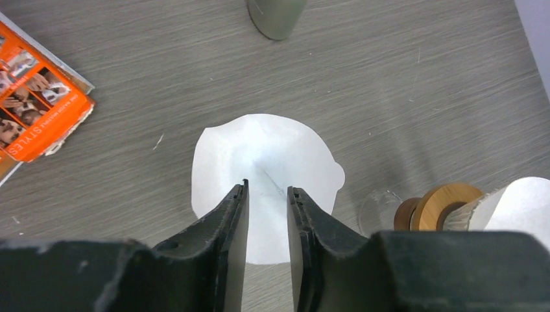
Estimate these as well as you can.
Comparing how far pixel (x=192, y=242) and pixel (x=466, y=140) are from the camera, the farther is pixel (x=466, y=140).
Comparing how far pixel (x=48, y=18) and pixel (x=475, y=235) are from the camera, the farther is pixel (x=48, y=18).
Comparing how far pixel (x=548, y=147) and pixel (x=298, y=65) are from the camera, the farther is pixel (x=548, y=147).
